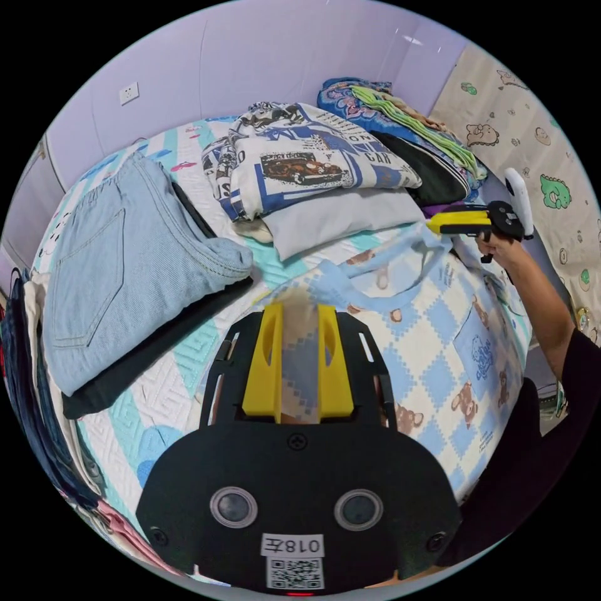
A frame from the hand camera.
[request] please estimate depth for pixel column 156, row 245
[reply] About 17.2 centimeters
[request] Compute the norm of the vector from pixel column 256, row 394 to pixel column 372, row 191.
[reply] About 39.3 centimeters
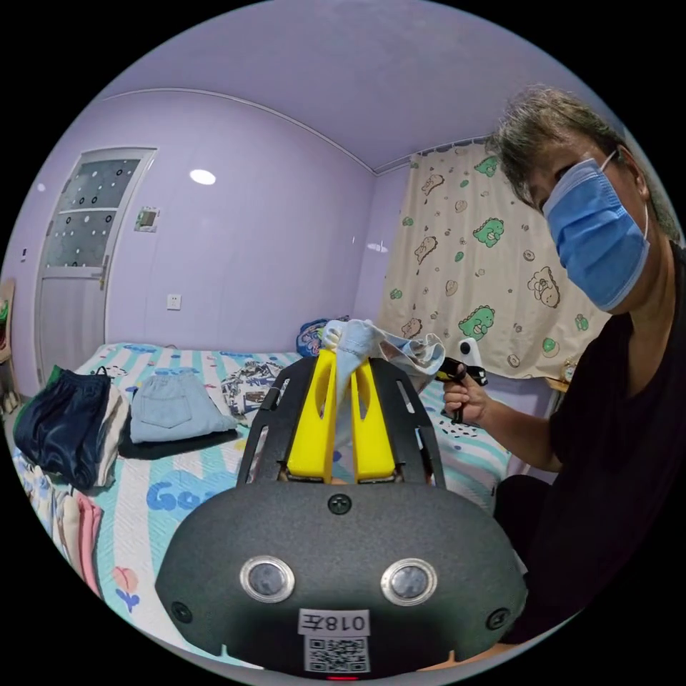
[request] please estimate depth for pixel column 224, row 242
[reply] About 138.9 centimeters
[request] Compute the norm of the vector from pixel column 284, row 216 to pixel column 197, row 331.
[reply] About 133.5 centimeters
